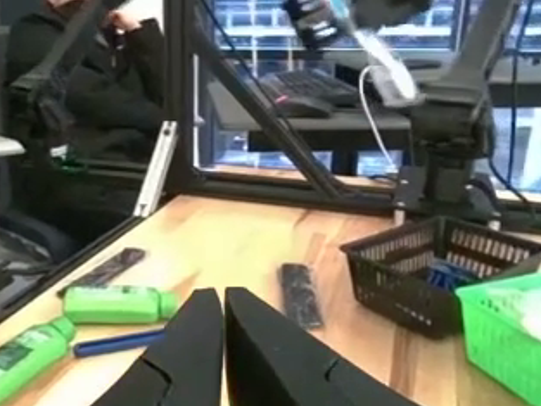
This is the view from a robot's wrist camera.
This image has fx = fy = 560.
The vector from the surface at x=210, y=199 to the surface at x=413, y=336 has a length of 40.0 cm.
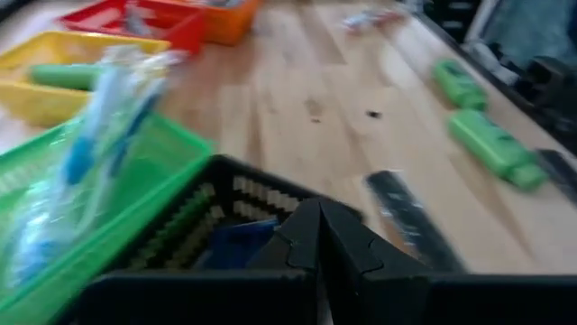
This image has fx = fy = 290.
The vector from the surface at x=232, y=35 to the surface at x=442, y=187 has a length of 37.0 cm.
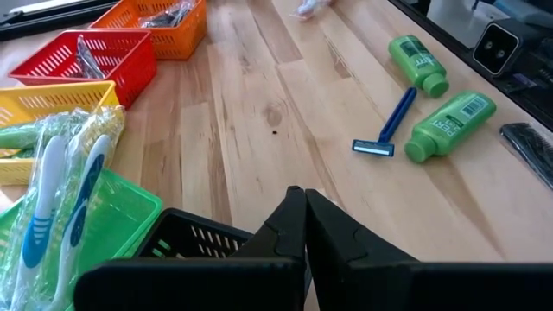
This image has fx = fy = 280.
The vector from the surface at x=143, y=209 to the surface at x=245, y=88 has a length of 21.4 cm.
